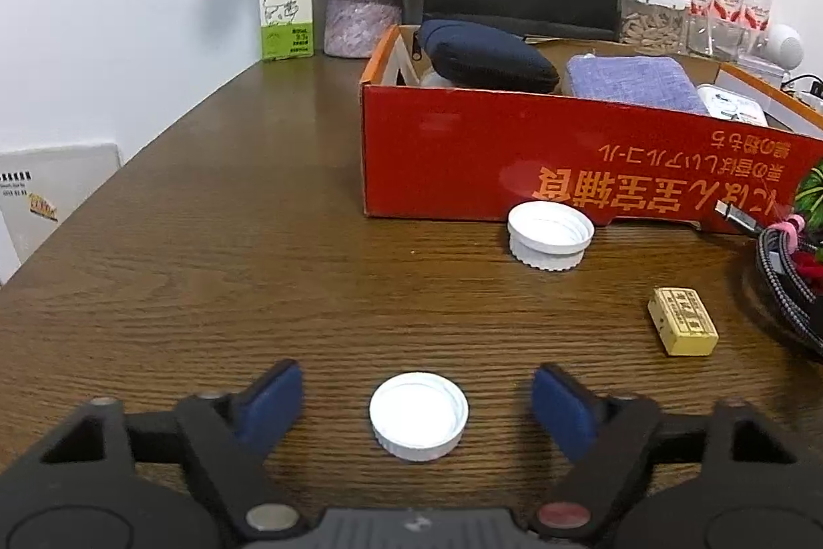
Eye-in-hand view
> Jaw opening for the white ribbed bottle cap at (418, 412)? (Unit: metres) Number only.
0.030
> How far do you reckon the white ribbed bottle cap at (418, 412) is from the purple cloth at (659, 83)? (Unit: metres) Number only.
0.328
